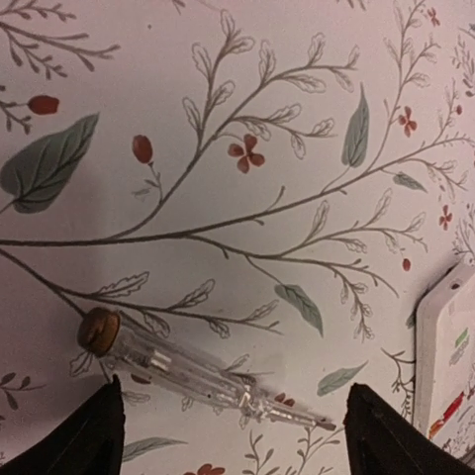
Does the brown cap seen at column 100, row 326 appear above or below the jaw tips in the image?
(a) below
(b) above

b

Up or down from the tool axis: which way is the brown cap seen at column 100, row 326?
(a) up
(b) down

a

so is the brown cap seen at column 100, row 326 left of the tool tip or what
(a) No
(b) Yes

b

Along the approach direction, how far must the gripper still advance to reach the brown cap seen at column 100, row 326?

7 millimeters

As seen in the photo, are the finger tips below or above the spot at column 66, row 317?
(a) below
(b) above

a

